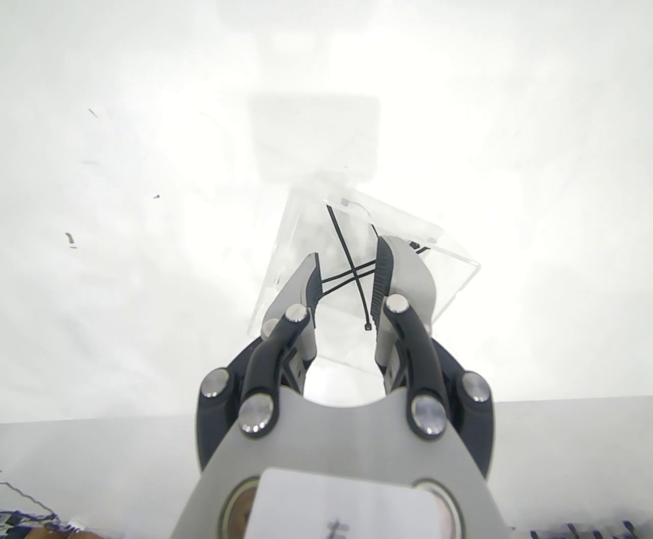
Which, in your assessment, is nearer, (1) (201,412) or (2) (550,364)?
(1) (201,412)

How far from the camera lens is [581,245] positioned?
5.77 inches

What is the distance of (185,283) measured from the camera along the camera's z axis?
6.64 inches

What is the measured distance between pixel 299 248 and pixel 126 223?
0.113 meters

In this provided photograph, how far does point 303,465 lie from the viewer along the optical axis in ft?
0.163

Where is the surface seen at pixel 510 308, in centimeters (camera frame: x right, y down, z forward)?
(12.4, 4.2, 17.1)

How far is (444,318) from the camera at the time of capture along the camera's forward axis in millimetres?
178

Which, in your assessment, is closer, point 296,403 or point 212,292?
point 296,403

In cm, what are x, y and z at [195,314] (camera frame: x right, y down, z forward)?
(-12.1, 5.0, 18.3)

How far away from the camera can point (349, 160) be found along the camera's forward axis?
0.415ft

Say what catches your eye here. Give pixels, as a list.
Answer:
- small clear plastic box (301, 224)

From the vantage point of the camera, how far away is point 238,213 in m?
0.143

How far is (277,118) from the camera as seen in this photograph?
118 mm

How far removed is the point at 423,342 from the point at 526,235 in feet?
0.395

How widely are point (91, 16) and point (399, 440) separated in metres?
0.202

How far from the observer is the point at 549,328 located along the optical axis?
7.08 inches

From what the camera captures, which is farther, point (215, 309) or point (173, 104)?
point (215, 309)

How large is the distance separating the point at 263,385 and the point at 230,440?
13 millimetres
